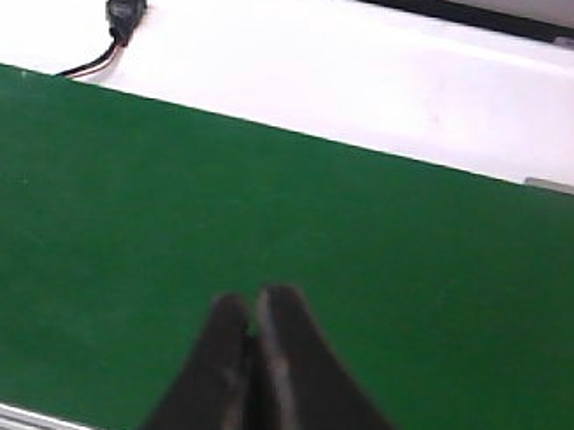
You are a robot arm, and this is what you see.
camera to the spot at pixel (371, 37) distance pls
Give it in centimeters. Close to 52 centimeters.
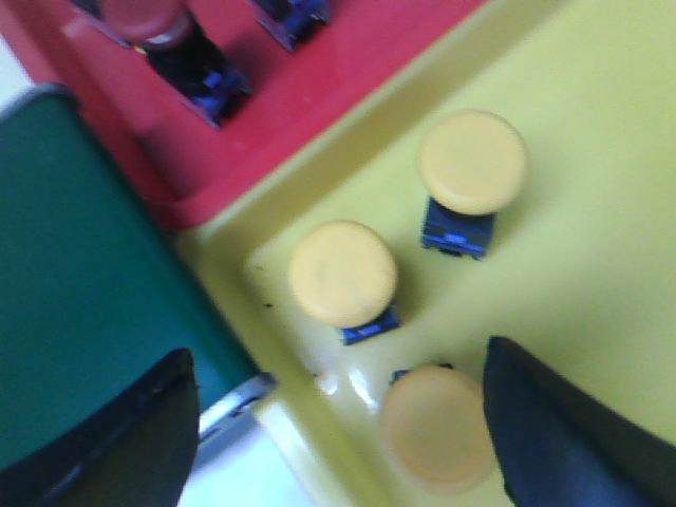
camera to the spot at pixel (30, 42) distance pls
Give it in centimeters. Close to 28 centimeters.
